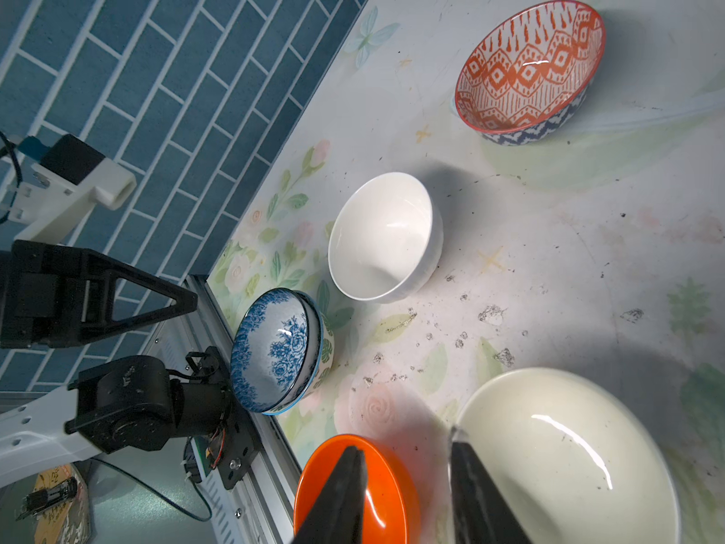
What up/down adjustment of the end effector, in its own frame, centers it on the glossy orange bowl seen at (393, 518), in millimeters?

down: 193 mm

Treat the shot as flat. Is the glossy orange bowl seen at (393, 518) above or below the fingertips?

below

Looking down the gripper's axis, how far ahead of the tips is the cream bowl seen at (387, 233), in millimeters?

256 mm

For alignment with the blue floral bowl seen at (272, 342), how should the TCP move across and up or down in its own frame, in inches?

left: 5.9 in, down: 5.3 in

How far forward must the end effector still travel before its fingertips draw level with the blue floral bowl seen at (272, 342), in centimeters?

22.8 cm

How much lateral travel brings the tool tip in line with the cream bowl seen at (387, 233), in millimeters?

left: 13 mm

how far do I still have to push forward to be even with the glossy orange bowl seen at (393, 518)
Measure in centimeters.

8.4 cm

